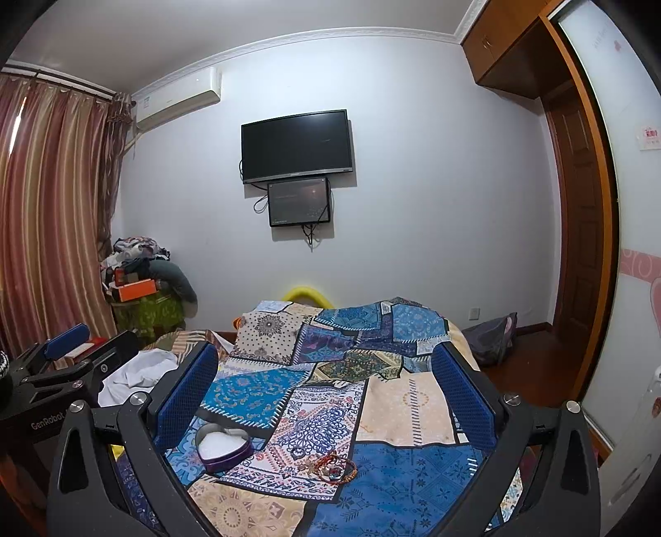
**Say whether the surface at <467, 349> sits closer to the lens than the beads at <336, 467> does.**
no

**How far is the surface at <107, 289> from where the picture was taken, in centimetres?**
138.3 centimetres

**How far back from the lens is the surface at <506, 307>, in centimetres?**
160.6 centimetres

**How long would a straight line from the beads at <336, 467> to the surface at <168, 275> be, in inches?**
68.1 inches

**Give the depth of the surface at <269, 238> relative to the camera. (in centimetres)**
170.0 centimetres

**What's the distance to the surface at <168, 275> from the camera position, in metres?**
1.584 metres

